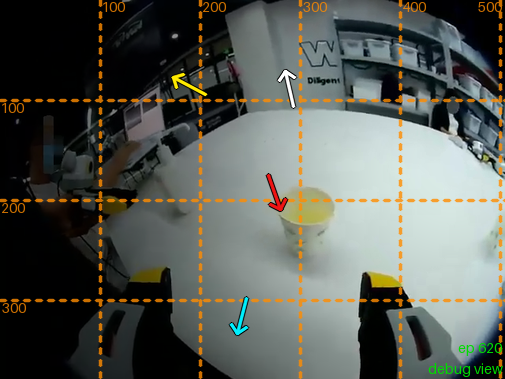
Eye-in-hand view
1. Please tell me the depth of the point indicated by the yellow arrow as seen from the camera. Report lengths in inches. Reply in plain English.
It's 130.5in away.
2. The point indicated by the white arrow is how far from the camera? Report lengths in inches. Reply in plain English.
Roughly 86.9in.
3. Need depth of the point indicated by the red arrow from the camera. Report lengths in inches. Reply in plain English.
It's 8.2in away.
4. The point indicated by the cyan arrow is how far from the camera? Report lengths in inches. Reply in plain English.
Its depth is about 6.2in.
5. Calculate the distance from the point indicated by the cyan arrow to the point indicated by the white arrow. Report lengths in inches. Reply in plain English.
Around 121.3in, point to point.
